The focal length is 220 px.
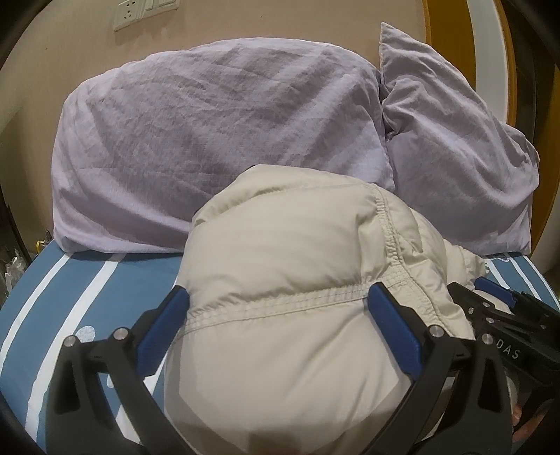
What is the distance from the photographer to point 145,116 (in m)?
0.21

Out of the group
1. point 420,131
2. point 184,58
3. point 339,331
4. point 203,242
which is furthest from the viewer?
point 420,131

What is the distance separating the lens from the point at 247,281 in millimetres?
102

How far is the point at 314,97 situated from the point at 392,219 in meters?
0.19

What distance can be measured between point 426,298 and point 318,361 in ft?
0.24

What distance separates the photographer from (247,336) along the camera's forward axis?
8.9 centimetres

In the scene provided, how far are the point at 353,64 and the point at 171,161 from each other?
0.934 feet

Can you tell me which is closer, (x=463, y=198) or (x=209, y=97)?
(x=209, y=97)

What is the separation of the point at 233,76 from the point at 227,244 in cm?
21.8

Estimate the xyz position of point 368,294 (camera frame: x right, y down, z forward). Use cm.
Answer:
(4.9, 3.5, 10.6)

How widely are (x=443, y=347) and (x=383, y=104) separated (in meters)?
0.34

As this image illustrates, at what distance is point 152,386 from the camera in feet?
0.41

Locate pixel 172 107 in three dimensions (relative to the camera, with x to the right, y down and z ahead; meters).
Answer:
(-0.130, -0.148, 0.209)

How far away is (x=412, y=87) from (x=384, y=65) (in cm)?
6.0

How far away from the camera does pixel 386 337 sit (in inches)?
3.29

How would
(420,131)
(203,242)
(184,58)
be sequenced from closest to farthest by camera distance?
1. (203,242)
2. (184,58)
3. (420,131)

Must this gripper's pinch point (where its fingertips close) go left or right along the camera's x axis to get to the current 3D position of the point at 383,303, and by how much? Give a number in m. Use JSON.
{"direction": "right", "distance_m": 0.050}

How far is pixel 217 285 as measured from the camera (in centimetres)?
10.3

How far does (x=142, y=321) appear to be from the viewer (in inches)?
2.82

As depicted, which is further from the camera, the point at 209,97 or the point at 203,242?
the point at 209,97

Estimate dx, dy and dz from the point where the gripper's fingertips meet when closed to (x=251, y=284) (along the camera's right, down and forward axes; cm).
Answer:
(-1.3, -0.8, -2.9)

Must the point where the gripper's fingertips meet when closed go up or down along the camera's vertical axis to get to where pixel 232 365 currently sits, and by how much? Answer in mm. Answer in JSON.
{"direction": "down", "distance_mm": 26}

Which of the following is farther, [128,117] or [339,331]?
[128,117]

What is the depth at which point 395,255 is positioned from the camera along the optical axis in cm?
12.2

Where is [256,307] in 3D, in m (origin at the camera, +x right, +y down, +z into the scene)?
(-0.011, 0.037, 0.097)

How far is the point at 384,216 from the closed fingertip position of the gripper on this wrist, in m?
0.09

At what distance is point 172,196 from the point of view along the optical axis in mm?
241
